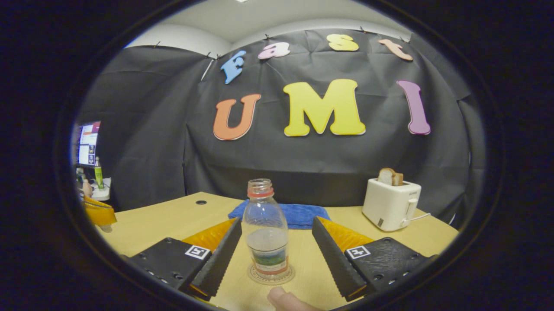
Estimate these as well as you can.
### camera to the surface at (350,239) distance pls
0.085 m

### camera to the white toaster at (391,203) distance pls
0.276 m

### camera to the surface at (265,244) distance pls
0.139 m

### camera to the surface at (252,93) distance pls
0.733 m

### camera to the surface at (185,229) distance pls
0.306 m

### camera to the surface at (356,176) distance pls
0.494 m

